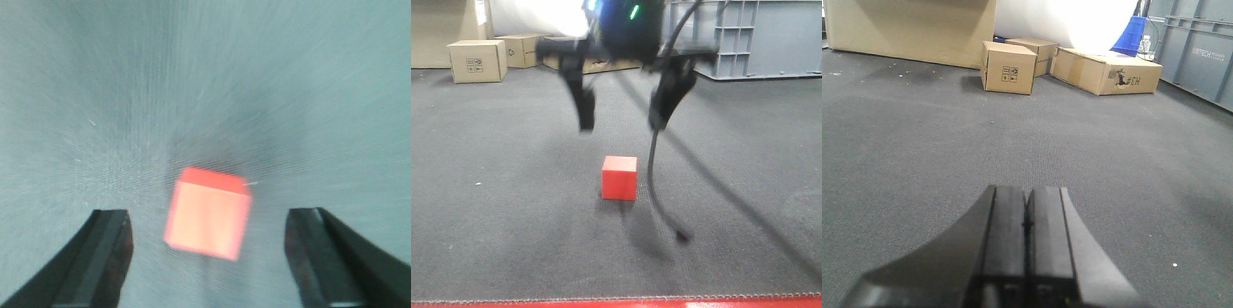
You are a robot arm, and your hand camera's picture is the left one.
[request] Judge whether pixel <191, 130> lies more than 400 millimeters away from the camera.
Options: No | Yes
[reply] No
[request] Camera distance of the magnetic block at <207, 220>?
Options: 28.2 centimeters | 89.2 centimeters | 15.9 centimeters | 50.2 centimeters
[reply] 15.9 centimeters
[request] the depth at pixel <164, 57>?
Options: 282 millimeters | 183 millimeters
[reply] 183 millimeters
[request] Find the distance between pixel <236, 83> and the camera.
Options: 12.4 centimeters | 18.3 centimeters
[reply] 18.3 centimeters
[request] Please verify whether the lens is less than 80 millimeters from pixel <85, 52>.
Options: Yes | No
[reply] No
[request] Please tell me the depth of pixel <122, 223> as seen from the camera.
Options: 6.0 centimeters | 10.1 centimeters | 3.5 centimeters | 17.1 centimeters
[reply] 10.1 centimeters
